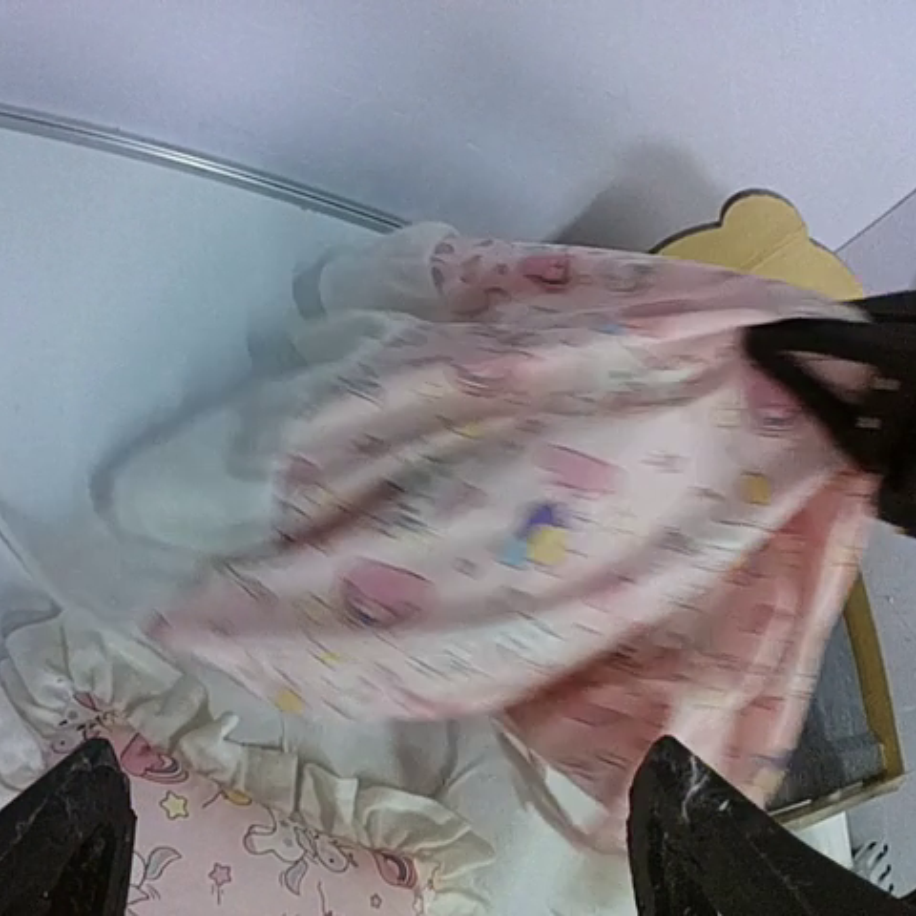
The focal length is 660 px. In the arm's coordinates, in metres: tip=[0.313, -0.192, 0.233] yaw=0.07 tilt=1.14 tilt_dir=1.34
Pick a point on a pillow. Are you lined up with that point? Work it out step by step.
Pillow: at (245, 829)
Spot straight below the gripper: (116, 801)
Gap right in the picture ≈ 0.045 m
Gap up in the picture ≈ -0.006 m
Picture right, in the arm's axes = (cos(yaw), sin(yaw)) = (cos(0.07), sin(0.07)) = (0.998, 0.070)
Picture up, in the arm's axes = (-sin(yaw), cos(yaw)) = (-0.070, 0.998)
Move = gap right * picture right + gap up * picture up = 0.045 * (0.998, 0.070) + (-0.006) * (-0.070, 0.998) = (0.045, -0.003) m
Target = tip + move = (0.313, -0.192) + (0.045, -0.003) = (0.358, -0.195) m
Distance to move = sqrt(0.045^2 + (-0.003)^2) = 0.045 m
Lined up (within 0.02 m)? 0.045 >= 0.02, so no
